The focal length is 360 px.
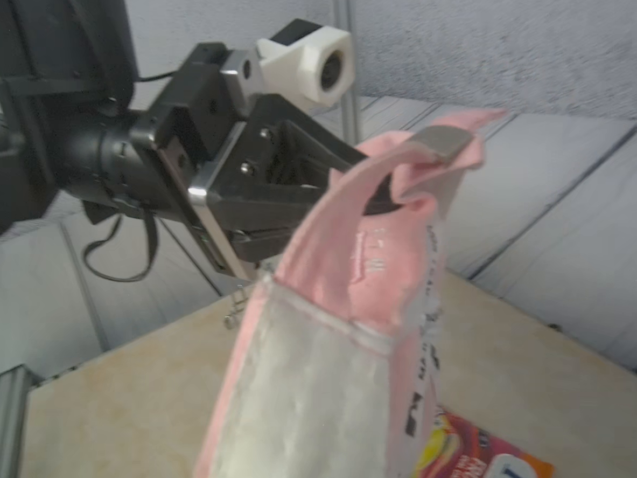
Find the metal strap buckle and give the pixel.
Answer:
(439,141)

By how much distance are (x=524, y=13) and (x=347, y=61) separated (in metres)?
0.344

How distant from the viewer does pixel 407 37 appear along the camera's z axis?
1.896 feet

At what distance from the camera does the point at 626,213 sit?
0.439 metres

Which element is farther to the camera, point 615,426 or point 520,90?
point 520,90

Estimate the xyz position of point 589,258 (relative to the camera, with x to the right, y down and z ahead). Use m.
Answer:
(0.313, 0.023, 0.482)

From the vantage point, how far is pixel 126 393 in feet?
1.587

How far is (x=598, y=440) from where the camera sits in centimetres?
40.3

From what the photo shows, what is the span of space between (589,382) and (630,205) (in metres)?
0.185

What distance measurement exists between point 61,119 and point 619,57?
487mm

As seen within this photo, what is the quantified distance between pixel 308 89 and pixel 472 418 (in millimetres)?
394

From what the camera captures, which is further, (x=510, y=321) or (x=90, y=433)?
(x=510, y=321)

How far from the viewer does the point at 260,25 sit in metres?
0.574

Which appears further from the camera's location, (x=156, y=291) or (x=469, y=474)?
(x=156, y=291)

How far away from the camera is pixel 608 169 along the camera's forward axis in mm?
439

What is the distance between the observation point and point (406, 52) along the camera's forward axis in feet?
1.934

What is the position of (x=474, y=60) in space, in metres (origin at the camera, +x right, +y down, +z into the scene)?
(0.194, -0.213, 0.511)

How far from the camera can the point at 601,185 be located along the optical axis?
0.449 m
